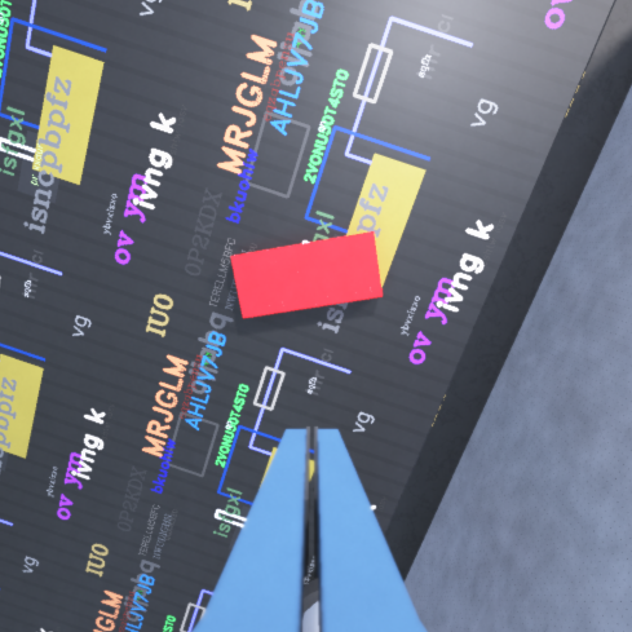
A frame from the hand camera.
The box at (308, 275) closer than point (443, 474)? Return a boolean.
true
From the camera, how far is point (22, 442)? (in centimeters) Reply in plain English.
From where the picture was taken, point (22, 442) is about 45.3 centimeters away.
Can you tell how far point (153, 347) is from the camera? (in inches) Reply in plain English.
In this image, the depth of point (153, 347) is roughly 16.8 inches.
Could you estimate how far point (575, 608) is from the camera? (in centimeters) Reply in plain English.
In this image, the depth of point (575, 608) is roughly 65.3 centimeters.
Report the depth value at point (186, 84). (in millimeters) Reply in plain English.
The distance from the camera to point (186, 84) is 383 millimeters.
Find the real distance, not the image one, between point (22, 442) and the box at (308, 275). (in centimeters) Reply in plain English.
A straight line from point (22, 442) to the box at (308, 275) would be 34.3 centimeters long.
